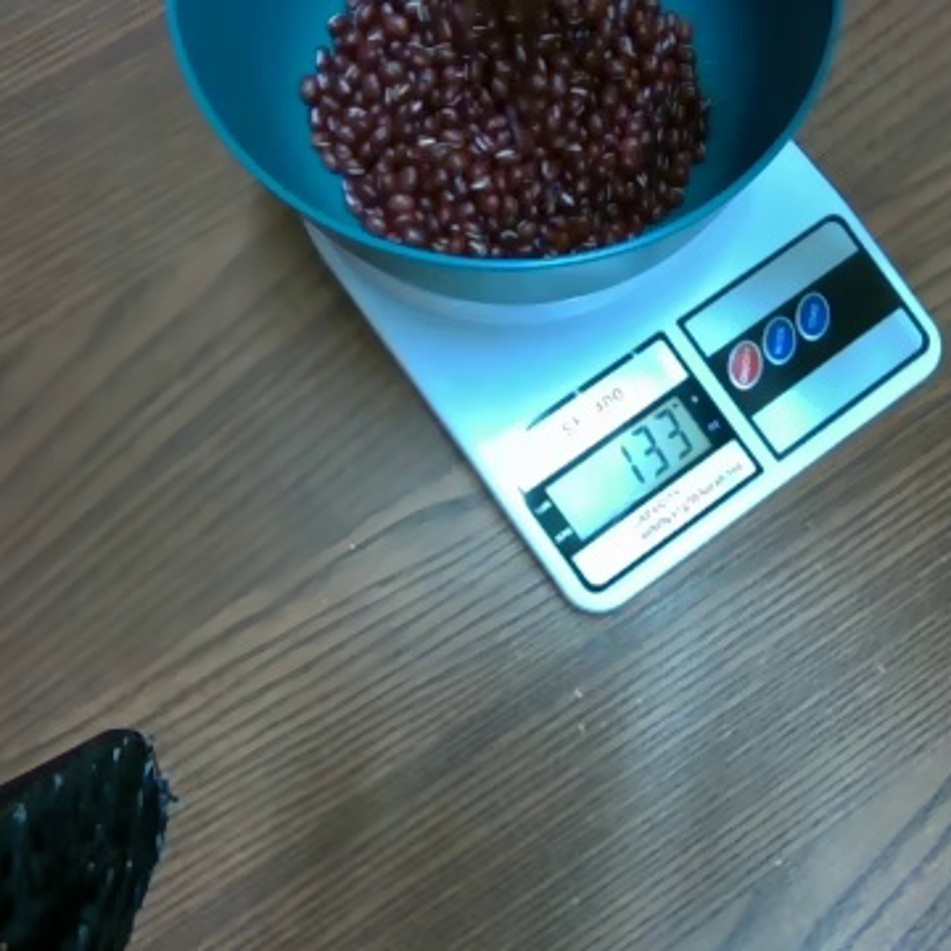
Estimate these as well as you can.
Report the distance the scale @ (x=643, y=434) lies ahead of the fingertips along the gripper's heading. Give it in inches. Reply in plain English.
Measured along the approach axis, the fingertips are short of the scale @ (x=643, y=434) by 7.1 inches.
How far left or right of the fingertips is the scale @ (x=643, y=434), in inches? Reply in plain English.
For the fingers to line up with the scale @ (x=643, y=434), the hand should shift 0.8 inches to the right.
